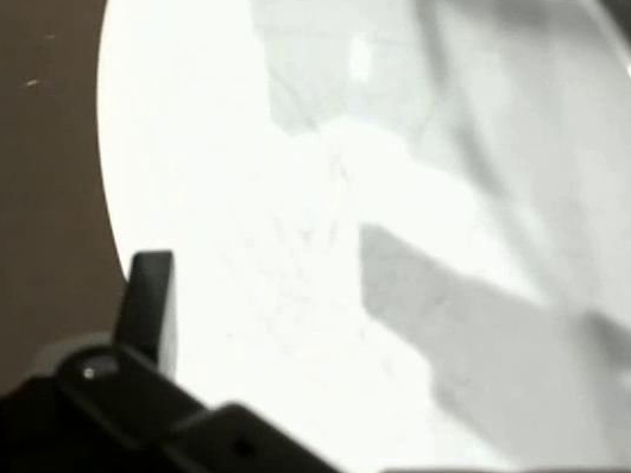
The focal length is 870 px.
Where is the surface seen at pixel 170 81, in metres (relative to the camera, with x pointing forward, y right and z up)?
(0.224, -0.038, 0.041)

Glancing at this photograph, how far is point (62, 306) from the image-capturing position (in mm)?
429

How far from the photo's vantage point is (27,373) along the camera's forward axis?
480 millimetres

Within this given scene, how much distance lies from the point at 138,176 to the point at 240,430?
6.48 inches

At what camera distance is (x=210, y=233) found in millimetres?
235

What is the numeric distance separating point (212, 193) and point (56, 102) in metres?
0.170

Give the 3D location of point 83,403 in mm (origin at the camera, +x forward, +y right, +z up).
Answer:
(107, -29, -21)

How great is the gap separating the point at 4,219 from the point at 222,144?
10.39 inches

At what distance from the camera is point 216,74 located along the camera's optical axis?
21.1cm

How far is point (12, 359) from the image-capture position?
0.492 meters

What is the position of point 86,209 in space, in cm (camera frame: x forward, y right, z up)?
(38.1, -10.2, 1.2)

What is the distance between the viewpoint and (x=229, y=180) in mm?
223

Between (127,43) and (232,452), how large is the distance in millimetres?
162

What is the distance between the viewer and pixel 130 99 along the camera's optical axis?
0.239 meters

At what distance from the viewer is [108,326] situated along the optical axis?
15.76 inches

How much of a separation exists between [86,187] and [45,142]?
0.111 ft

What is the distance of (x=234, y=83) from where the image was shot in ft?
0.680
